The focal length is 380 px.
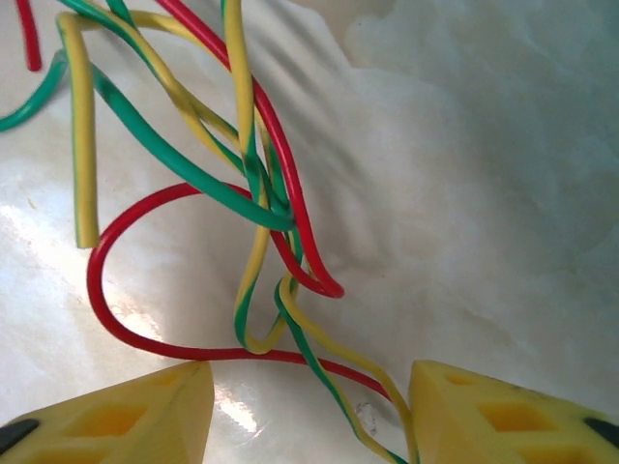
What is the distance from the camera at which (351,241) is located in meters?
0.11

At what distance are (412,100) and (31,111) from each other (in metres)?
0.10

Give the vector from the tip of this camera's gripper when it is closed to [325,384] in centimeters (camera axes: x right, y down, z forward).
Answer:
(0.4, 1.0, 2.3)

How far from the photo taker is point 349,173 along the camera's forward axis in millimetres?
110

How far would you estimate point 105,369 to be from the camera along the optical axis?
109 mm

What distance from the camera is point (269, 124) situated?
3.37 inches

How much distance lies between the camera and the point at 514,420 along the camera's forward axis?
7.1 centimetres

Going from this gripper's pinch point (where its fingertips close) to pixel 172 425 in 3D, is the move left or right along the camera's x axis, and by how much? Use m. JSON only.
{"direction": "left", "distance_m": 0.025}

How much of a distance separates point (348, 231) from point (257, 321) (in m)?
0.04

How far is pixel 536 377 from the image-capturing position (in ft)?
0.41

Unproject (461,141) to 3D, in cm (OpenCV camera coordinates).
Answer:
(4.5, -2.8, 11.2)

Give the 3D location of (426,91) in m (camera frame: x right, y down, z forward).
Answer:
(0.033, -0.042, 0.109)

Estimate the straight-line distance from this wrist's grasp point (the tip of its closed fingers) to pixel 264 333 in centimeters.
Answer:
2.5

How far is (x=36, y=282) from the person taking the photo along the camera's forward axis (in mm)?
104

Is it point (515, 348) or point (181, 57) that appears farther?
point (515, 348)

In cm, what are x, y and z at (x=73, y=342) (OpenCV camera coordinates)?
(-6.8, 3.0, 10.7)

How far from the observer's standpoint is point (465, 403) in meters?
0.07

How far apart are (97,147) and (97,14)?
0.107 ft

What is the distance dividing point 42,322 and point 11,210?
3.2cm

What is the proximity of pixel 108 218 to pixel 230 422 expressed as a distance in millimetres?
70

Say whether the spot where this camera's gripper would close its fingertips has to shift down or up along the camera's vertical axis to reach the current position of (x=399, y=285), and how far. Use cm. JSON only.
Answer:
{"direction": "up", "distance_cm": 2.0}

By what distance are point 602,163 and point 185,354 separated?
0.14m

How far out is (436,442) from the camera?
0.07m
